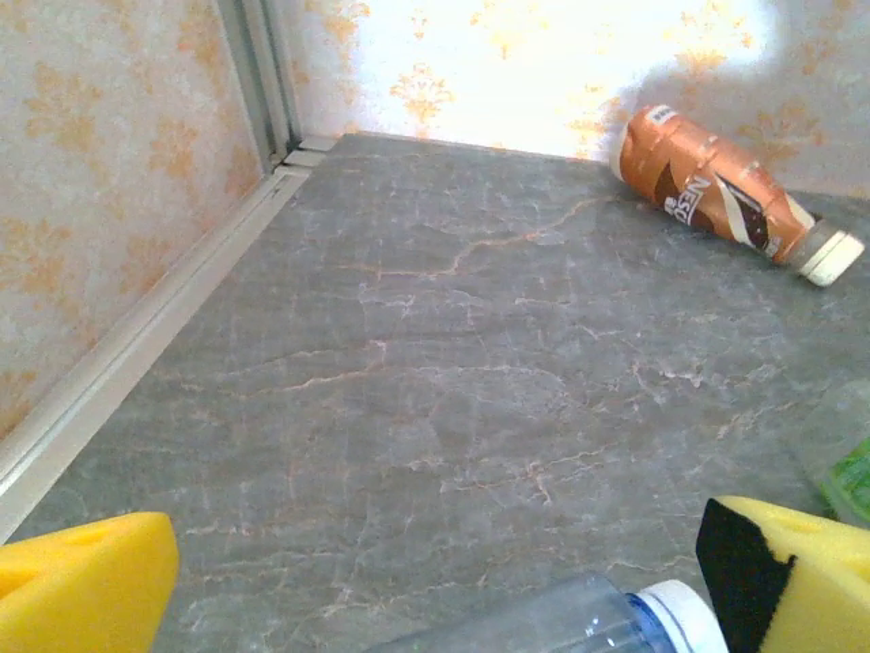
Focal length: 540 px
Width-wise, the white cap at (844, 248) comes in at 2 cm.
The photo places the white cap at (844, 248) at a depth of 32 cm.
